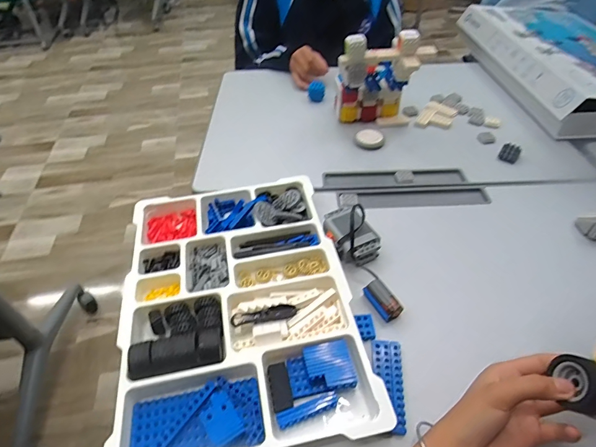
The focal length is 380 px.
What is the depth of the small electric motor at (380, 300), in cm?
46.5
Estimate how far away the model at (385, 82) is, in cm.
71.4
